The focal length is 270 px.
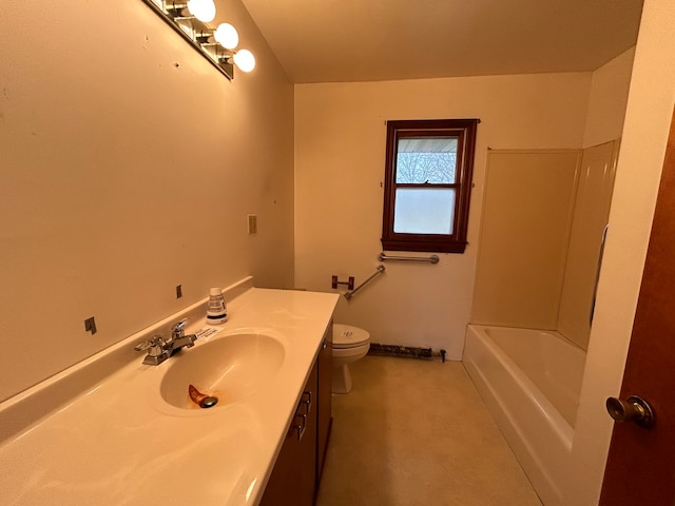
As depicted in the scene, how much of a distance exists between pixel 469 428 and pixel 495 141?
201 centimetres

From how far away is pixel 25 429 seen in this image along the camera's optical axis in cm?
56

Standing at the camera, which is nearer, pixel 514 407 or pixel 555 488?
pixel 555 488

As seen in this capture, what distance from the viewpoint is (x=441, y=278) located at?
2293 mm

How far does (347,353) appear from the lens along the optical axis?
5.87ft

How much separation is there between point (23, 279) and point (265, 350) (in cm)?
66

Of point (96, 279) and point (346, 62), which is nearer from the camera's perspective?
point (96, 279)

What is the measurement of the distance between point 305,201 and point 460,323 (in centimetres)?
170

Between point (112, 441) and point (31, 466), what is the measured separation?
0.37 feet

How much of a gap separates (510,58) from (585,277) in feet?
5.21

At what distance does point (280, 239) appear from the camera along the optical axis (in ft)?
6.81

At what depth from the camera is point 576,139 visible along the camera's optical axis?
79.0 inches

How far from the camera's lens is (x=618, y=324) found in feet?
2.35

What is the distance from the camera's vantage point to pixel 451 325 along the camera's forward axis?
7.70 feet

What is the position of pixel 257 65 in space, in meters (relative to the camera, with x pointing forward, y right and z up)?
(1.58, -0.46, 1.09)

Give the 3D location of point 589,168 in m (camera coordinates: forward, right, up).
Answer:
(1.94, 1.79, 0.61)

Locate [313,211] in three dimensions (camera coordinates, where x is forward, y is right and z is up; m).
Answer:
(2.38, -0.21, 0.36)

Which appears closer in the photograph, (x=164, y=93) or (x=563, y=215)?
(x=164, y=93)

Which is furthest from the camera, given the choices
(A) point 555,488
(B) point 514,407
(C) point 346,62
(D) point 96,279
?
(C) point 346,62

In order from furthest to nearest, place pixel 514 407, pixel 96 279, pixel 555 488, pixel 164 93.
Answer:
pixel 514 407
pixel 555 488
pixel 164 93
pixel 96 279

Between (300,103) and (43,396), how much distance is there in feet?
7.55

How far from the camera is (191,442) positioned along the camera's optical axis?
0.54 metres

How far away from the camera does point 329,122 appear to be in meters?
2.25
